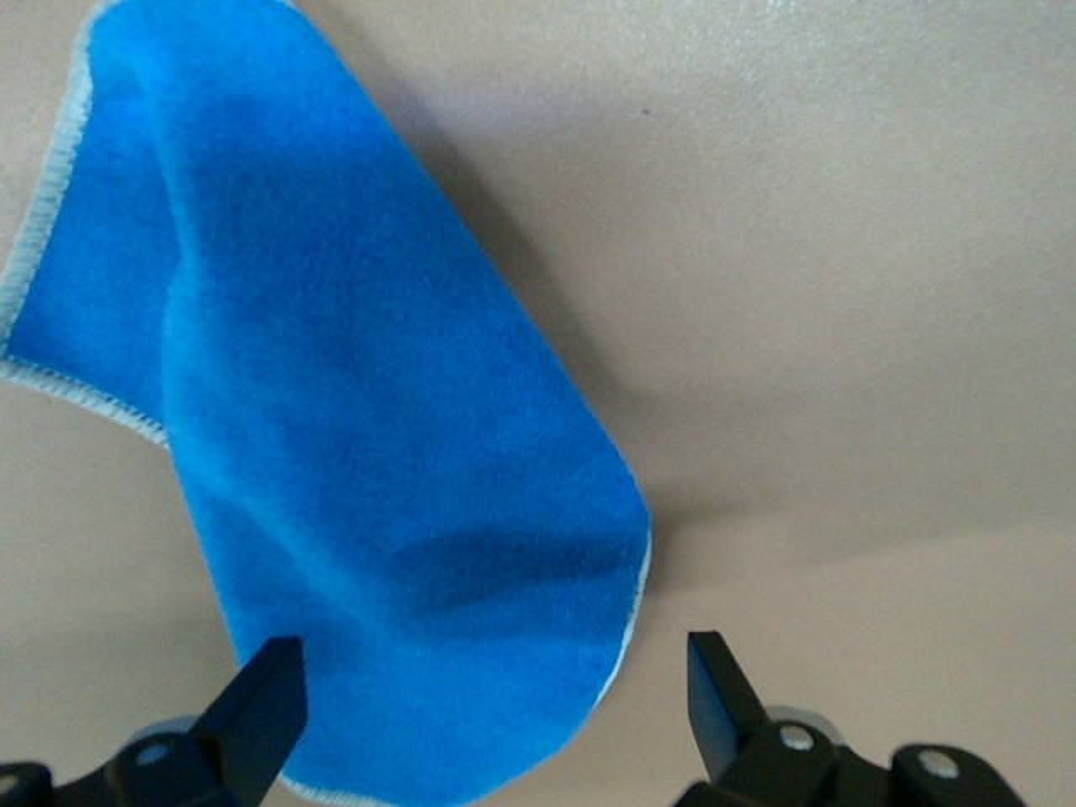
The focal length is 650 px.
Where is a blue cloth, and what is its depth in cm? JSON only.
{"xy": [244, 278], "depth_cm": 14.0}
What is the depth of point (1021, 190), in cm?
13.9
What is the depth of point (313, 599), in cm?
17.3
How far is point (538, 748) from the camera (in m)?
0.198
